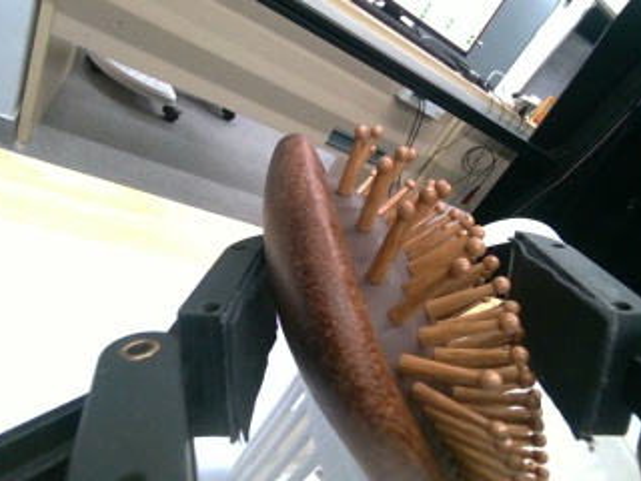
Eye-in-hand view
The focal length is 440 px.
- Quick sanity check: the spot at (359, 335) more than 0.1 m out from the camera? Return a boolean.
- False
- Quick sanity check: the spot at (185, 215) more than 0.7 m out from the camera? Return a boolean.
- False
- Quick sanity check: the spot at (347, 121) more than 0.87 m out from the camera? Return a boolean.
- True
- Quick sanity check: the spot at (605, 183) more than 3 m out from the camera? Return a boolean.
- False
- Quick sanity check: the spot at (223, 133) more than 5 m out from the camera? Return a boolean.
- False
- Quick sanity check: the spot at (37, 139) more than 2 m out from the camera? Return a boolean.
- False
